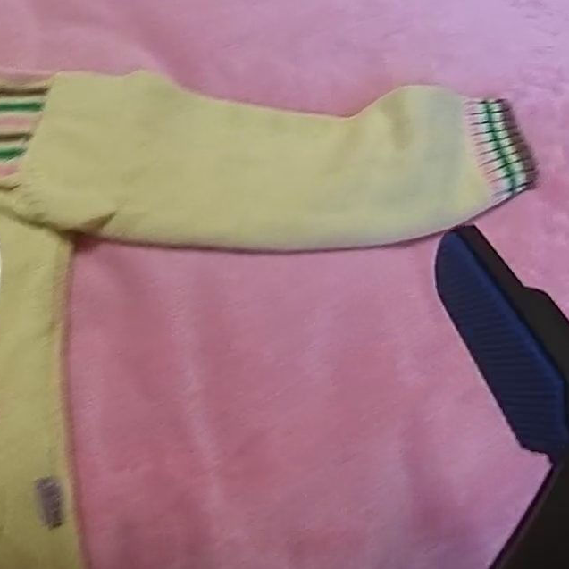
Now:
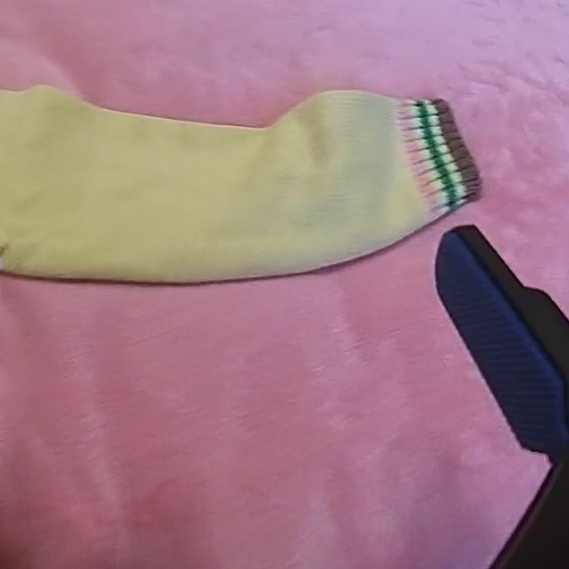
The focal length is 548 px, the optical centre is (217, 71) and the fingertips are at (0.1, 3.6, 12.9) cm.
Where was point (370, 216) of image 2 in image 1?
[443, 197]
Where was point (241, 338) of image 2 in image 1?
[329, 300]
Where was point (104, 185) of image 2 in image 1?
[202, 162]
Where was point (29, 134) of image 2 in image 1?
[132, 114]
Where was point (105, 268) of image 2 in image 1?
[205, 236]
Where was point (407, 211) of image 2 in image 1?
[474, 195]
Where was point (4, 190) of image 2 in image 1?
[109, 164]
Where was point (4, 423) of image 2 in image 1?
[102, 379]
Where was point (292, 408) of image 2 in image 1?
[374, 364]
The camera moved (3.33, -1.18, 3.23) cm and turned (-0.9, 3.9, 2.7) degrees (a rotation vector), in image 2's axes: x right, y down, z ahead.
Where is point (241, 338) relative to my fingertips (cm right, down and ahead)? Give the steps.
Same point in image 1: (329, 300)
Lens distortion: too large to triangulate
Depth by eye ≈ 22.9 cm
Right of the camera ≈ 1.1 cm
Down from the camera ≈ 12.2 cm
Offset = (right, down, depth) - fingertips = (1.1, 12.2, 22.9) - (0.1, 3.6, 12.9) = (1.0, 8.6, 10.0) cm
Between the fingers? no
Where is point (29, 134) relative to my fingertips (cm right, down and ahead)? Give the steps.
Same point in image 1: (132, 114)
Lens distortion: too large to triangulate
Depth by eye ≈ 30.3 cm
Right of the camera ≈ -10.9 cm
Down from the camera ≈ 3.7 cm
Offset = (right, down, depth) - fingertips = (-10.9, 3.7, 30.3) - (0.1, 3.6, 12.9) = (-11.0, 0.1, 17.4) cm
Between the fingers? no
